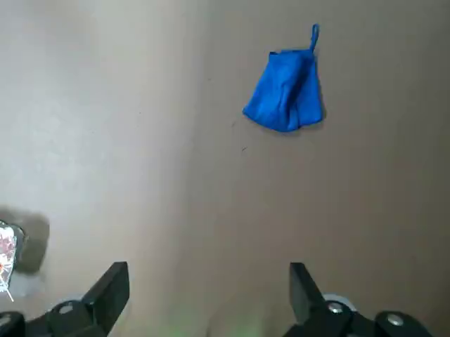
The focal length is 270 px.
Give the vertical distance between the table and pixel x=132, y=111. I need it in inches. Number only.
0.0
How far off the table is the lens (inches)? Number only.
22.2
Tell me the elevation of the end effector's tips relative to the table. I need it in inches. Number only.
16.7
